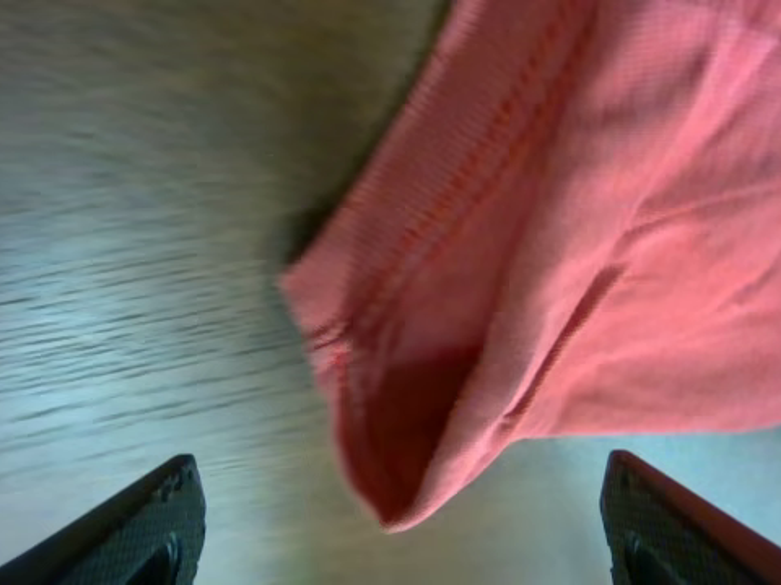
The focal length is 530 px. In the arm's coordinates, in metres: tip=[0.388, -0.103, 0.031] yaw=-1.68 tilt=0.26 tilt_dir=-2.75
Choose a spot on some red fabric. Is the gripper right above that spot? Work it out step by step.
Red fabric: pixel (617, 254)
Where the gripper would land: (381, 332)
Gap right in the image ≈ 0.053 m
Gap up in the image ≈ 0.020 m
Image right, in the arm's axes = (cos(yaw), sin(yaw)) = (cos(-1.68), sin(-1.68)) = (-0.109, -0.994)
Image up, in the arm's axes = (-sin(yaw), cos(yaw)) = (0.994, -0.109)
Move = gap right · image right + gap up · image up = 0.053 · (-0.109, -0.994) + 0.020 · (0.994, -0.109) = (0.014, -0.055) m
Target = tip + move = (0.388, -0.103) + (0.014, -0.055) = (0.402, -0.158) m
Distance to move = √(0.014² + (-0.055)²) = 0.057 m
Lined up (within 0.02 m)? 0.057 ≥ 0.02, so no
